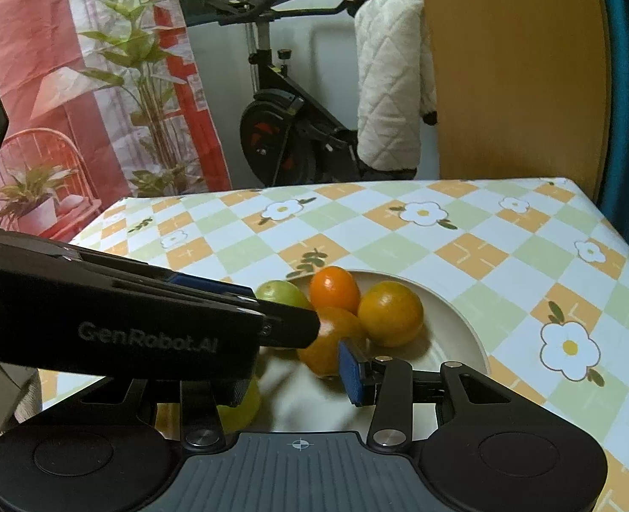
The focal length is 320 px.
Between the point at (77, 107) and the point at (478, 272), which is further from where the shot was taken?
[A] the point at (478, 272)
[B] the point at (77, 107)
[B] the point at (77, 107)
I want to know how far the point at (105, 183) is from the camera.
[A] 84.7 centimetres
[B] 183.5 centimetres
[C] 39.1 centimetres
[A] 84.7 centimetres
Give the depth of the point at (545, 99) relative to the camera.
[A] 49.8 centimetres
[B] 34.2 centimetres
[B] 34.2 centimetres
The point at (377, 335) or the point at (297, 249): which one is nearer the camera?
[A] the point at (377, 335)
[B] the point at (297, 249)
[A] the point at (377, 335)
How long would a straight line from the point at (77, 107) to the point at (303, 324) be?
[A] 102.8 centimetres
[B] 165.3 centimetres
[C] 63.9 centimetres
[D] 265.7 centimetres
[A] 102.8 centimetres
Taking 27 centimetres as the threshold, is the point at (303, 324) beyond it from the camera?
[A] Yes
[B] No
[B] No
